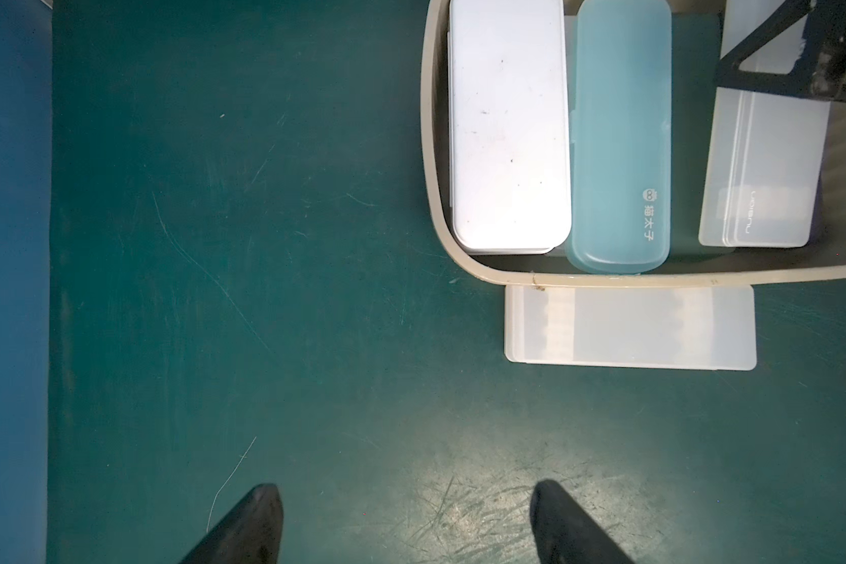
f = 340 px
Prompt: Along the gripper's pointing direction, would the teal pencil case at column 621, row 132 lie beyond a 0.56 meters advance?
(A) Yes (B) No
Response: (B) No

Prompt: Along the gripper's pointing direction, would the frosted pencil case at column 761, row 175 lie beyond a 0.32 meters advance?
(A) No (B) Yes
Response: (A) No

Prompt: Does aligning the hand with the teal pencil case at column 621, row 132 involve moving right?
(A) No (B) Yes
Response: (B) Yes

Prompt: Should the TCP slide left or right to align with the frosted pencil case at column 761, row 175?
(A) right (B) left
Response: (A) right

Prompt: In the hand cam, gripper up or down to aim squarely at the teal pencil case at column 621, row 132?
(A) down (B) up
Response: (B) up

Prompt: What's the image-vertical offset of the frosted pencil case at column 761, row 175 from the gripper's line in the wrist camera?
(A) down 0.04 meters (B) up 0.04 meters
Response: (B) up 0.04 meters

